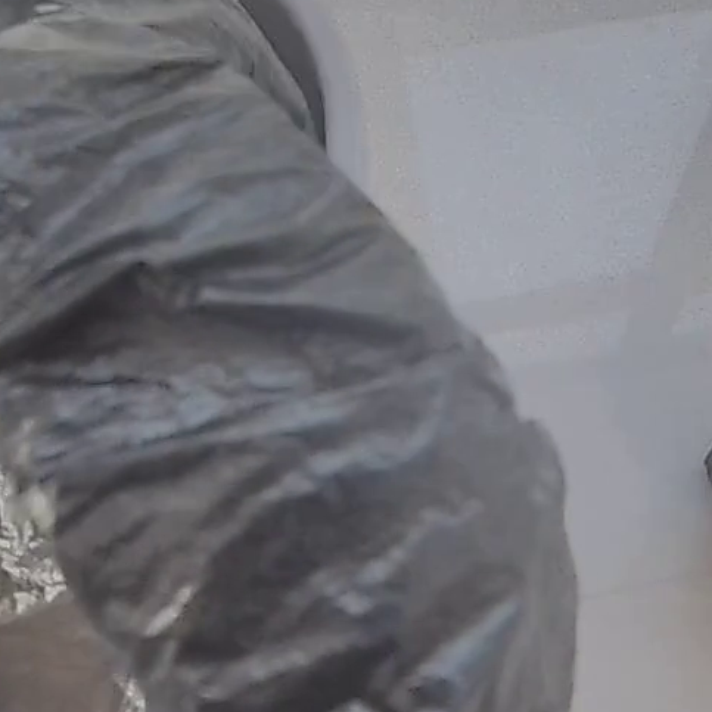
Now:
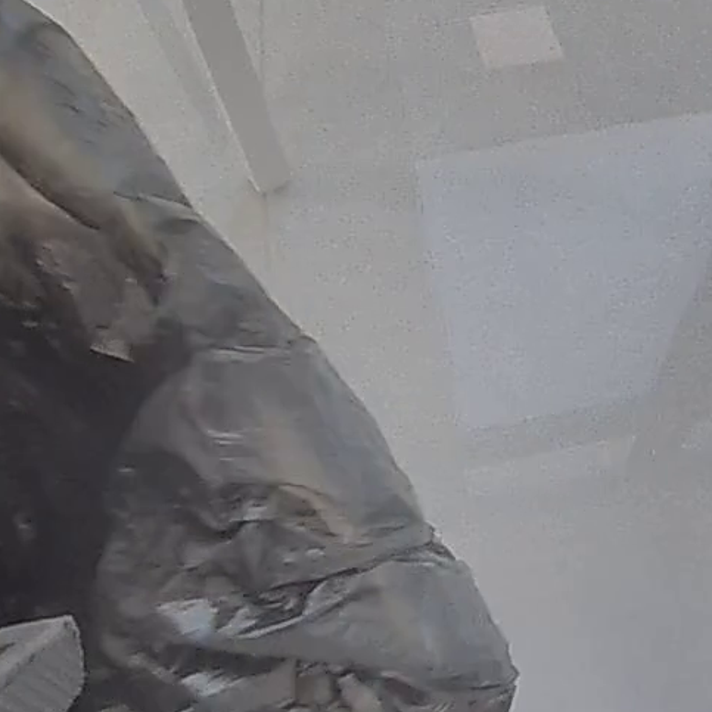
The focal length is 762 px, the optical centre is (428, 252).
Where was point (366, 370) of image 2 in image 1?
[385, 149]
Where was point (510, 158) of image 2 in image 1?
out of view
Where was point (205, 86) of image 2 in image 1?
out of view
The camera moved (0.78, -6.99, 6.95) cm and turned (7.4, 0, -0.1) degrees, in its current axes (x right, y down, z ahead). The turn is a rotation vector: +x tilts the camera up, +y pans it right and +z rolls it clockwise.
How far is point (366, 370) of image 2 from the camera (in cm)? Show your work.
In image 1: (385, 149)
Lens distortion: small
With the camera's turn undone = (385, 149) rotated by (-7.4, 0, 0.1) degrees = (385, 248)
Disparity in y = 248 - 370 = -122 px
Pixels from centre = 248 - 252 = -4 px
Depth = (focal length · move down - pixels from centre · move ahead) / disparity = (762 · (-6.99) - (-4) · 6.95) / (-122) = (-5326.38 - (-27.8)) / (-122) = -5298.58 / (-122) = 43.4 cm
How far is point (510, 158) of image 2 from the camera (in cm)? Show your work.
In image 1: out of view, so can't triangulate
Depth by eye ≈ 50.2 cm
